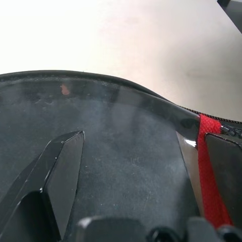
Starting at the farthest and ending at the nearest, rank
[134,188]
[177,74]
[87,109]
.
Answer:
1. [177,74]
2. [87,109]
3. [134,188]

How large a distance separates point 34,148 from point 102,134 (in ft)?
0.12

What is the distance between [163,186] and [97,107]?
0.07 m

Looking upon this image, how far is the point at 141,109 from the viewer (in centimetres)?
13.4

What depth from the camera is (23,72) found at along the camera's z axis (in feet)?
0.48

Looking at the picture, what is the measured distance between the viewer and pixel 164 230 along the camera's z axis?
0.225ft

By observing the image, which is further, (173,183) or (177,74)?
(177,74)

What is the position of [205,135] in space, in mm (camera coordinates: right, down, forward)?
(45, 8, 104)

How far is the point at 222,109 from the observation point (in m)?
0.16

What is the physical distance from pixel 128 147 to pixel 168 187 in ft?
0.10

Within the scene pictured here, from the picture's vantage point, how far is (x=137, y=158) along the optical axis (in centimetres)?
11.2

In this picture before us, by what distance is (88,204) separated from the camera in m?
0.09

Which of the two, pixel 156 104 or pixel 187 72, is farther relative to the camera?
pixel 187 72

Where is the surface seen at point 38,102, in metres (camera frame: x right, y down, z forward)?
(-0.055, -0.012, 0.134)

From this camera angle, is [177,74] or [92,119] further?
[177,74]

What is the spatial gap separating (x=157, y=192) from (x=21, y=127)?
0.09 metres

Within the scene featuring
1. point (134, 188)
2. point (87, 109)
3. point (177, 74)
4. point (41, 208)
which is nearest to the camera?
point (41, 208)

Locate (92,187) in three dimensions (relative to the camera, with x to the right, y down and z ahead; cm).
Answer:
(-1.4, 3.3, 9.8)

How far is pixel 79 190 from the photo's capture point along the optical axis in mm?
96

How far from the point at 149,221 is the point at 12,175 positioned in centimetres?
7.0

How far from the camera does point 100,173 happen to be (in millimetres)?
104

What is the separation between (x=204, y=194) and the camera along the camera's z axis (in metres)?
0.09

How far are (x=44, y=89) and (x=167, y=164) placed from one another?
0.10 meters
